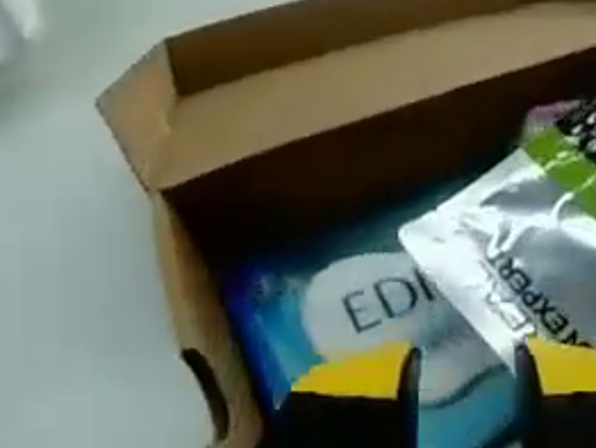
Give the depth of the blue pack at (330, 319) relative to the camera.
7.6 inches.
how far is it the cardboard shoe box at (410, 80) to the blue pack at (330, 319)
4.3 inches.
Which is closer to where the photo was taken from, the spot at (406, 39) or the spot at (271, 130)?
The spot at (271, 130).
